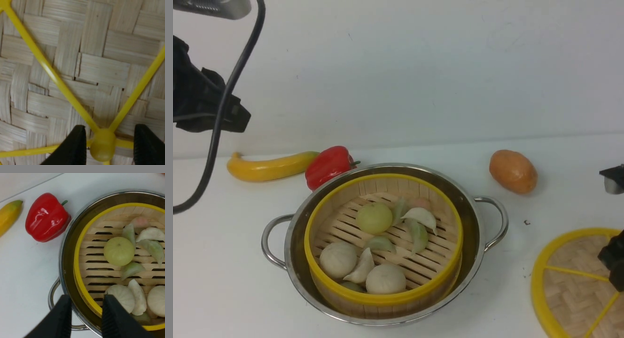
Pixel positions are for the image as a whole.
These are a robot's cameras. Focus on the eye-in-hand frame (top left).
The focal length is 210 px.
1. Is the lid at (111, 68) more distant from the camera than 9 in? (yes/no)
no
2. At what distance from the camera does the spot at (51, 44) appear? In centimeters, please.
12.7 cm
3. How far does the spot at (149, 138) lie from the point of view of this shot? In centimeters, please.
9.3 cm
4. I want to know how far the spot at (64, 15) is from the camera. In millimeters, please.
122 mm
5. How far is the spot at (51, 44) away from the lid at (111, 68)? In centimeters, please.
3.9 cm
